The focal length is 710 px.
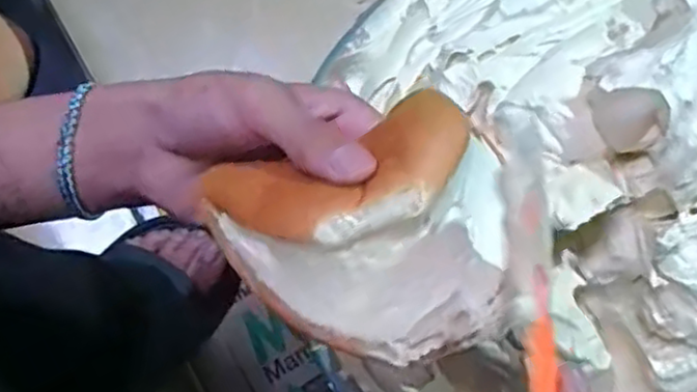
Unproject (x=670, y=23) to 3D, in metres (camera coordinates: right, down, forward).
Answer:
(0.168, -0.090, 0.368)

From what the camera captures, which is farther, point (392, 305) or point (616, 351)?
point (616, 351)

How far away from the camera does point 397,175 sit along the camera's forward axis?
0.240 meters

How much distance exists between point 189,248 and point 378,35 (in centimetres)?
24.9

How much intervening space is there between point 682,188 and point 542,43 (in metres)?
0.123

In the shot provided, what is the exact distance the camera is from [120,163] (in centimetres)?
31.7

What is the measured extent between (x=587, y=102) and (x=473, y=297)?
0.189m

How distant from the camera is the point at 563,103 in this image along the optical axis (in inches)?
15.56

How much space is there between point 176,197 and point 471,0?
0.259 meters

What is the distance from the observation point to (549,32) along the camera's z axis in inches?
17.15

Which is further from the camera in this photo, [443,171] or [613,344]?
[613,344]

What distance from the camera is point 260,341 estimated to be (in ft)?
2.027

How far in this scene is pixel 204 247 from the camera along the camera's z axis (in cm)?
60.2

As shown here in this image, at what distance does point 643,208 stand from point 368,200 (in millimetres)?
225

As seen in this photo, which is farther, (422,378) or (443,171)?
(422,378)

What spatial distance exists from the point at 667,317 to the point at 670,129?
102 millimetres

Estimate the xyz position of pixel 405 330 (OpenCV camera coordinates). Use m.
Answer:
(0.020, 0.047, 0.246)

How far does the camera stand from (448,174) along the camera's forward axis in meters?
0.247

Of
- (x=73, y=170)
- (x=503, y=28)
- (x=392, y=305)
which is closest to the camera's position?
(x=392, y=305)

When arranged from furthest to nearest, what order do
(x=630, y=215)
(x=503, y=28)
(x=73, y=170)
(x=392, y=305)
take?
(x=503, y=28) → (x=630, y=215) → (x=73, y=170) → (x=392, y=305)

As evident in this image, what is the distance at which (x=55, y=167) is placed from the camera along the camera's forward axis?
0.322m

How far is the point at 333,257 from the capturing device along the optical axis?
243mm

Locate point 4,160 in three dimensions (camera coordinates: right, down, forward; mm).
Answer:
(-158, -16, 324)
